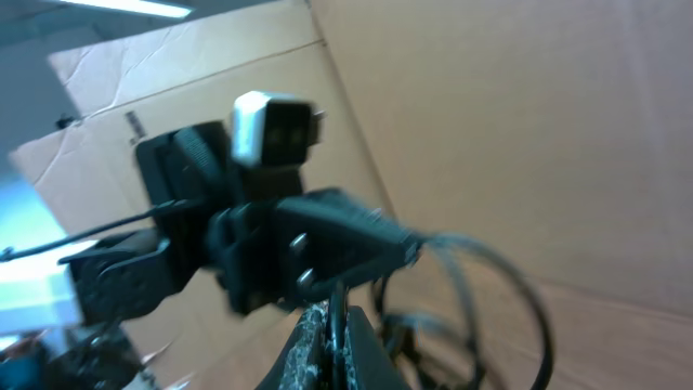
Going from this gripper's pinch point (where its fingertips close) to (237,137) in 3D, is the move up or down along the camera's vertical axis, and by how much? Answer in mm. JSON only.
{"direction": "up", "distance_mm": 69}

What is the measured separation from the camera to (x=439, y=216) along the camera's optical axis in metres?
0.852

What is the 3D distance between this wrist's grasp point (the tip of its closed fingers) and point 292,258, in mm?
114

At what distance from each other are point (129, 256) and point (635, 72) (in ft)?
1.756

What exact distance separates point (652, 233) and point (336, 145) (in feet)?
2.511

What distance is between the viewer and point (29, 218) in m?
2.859

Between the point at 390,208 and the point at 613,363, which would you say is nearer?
the point at 613,363

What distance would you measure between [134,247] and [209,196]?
70mm

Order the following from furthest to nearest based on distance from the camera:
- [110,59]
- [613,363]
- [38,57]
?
[38,57] > [110,59] > [613,363]

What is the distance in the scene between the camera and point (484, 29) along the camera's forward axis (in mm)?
523

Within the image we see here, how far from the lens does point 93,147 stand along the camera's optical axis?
0.805 meters

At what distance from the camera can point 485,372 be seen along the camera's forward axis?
0.494 m

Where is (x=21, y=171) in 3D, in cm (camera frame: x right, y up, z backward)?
(-69.8, 4.7, -75.4)

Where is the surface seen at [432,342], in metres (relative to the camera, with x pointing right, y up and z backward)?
(0.157, -0.263, -0.616)

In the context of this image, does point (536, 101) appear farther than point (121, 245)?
Yes

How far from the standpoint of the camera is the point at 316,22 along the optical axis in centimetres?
104.5

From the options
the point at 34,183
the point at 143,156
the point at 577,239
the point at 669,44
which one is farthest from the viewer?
the point at 34,183

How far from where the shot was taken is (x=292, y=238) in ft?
0.672

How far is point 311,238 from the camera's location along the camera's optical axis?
20.2 cm

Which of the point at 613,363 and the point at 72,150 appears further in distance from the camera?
the point at 72,150

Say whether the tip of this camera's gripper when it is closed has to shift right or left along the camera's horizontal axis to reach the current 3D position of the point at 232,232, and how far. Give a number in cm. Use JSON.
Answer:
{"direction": "left", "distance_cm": 6.3}

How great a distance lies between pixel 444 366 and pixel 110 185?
810 mm

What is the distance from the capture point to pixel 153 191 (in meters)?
0.270

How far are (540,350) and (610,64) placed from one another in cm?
39.5

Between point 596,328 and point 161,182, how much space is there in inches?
23.50

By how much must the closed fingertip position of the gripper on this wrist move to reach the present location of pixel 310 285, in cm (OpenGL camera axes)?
(-1.9, -1.9, -10.9)

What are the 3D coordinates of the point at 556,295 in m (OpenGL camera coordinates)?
(0.368, -0.176, -0.604)
